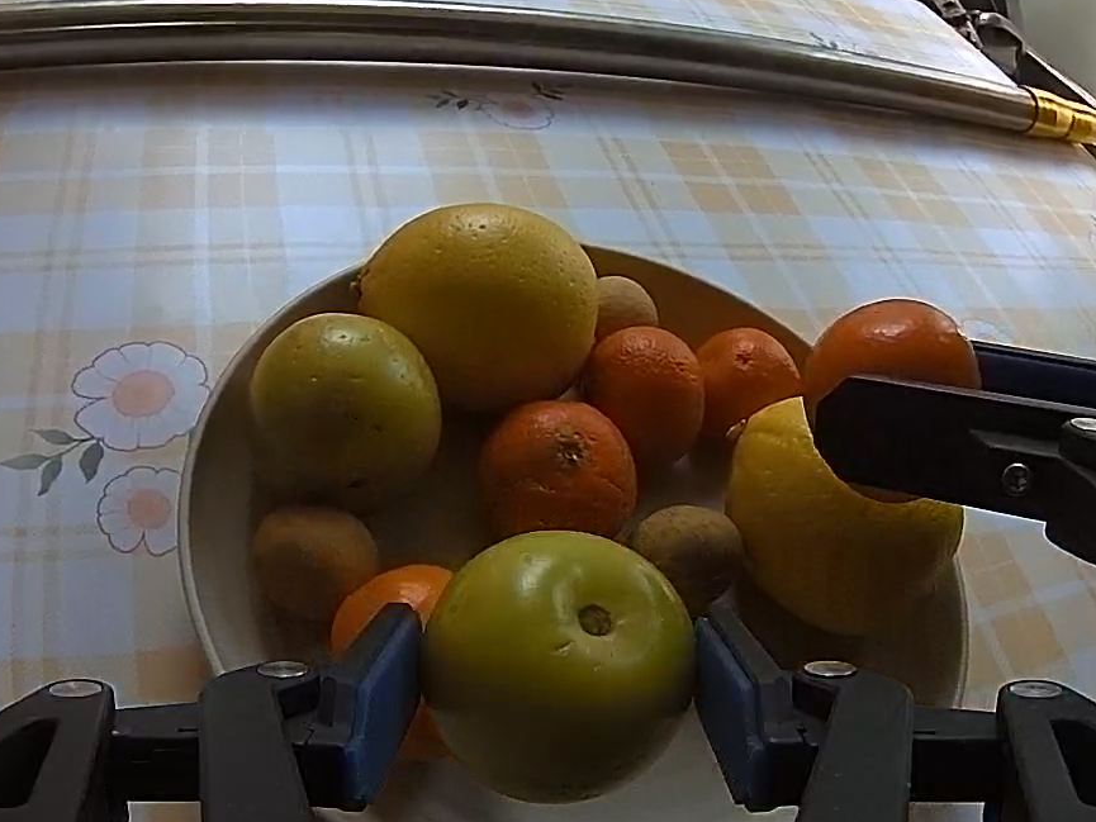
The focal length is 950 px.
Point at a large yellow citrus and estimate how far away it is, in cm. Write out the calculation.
Position in the image: (483, 304)
Opposite edges: (414, 218), (570, 386)
Size in the image = √((570 - 414)² + (386 - 218)²) = 229 px
True size ≈ 5.8 cm
Depth = focal length × true size / size in the image = 950 × 5.8 / 229 = 24.1 cm
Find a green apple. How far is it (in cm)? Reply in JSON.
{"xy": [559, 663], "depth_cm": 12.8}
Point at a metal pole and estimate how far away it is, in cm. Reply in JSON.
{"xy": [318, 36], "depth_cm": 35.8}
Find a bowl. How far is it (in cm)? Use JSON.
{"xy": [217, 460], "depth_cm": 20.5}
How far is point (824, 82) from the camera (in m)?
0.45
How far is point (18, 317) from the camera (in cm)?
24.8
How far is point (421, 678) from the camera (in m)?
0.14
